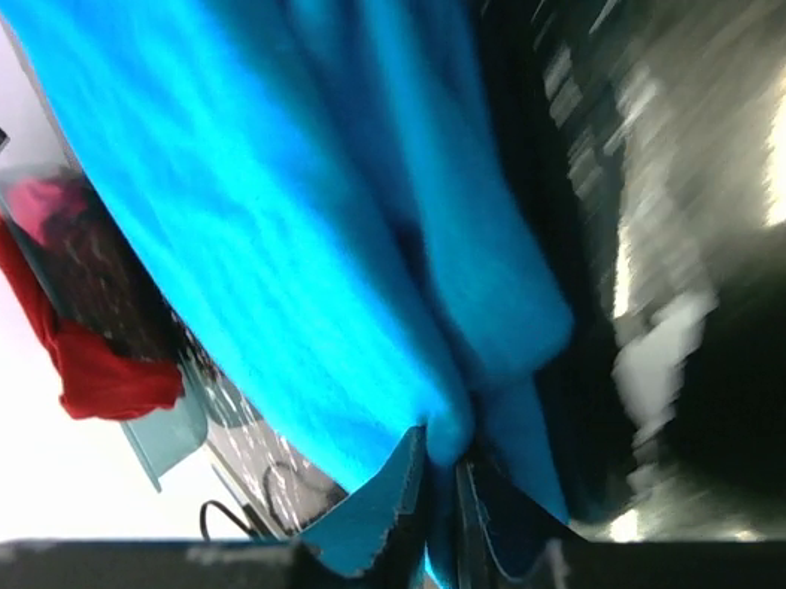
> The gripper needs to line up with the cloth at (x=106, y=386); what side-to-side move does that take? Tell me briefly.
About 0.277 m to the left, I think.
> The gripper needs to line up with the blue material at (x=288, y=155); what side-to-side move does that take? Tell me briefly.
About 0.032 m to the left, I think.
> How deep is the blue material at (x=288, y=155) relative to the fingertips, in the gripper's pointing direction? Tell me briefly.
0.034 m more.
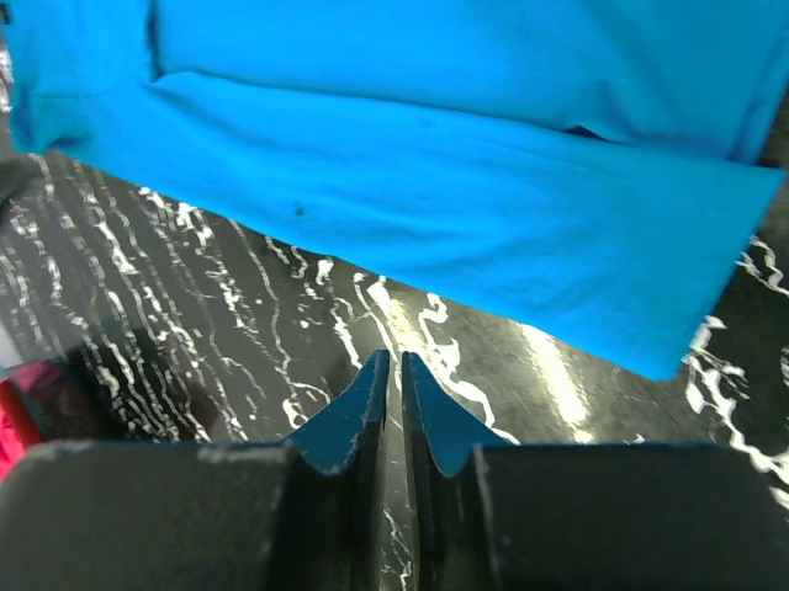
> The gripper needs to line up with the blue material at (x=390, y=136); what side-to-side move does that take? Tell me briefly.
About 0.003 m to the left, I think.
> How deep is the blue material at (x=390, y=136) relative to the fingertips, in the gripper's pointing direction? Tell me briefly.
0.172 m more.
